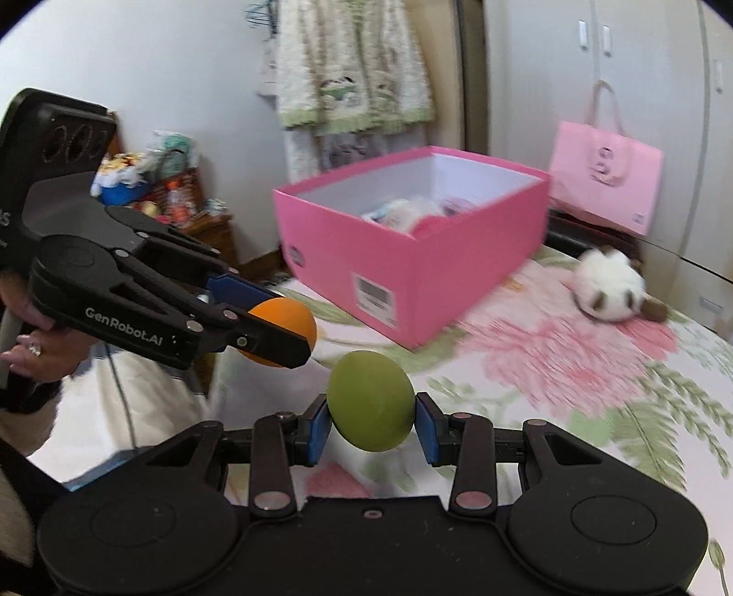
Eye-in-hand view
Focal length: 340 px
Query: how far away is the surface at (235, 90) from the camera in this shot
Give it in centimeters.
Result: ~116.0 cm
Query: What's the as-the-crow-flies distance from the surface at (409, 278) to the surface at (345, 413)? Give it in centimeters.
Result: ~14.1 cm
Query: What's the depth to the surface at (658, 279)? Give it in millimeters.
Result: ~786 mm
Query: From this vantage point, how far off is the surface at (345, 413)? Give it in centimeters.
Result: ~12.6 cm
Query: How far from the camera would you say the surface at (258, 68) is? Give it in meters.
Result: ~1.159 m
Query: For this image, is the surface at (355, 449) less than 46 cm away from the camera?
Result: yes
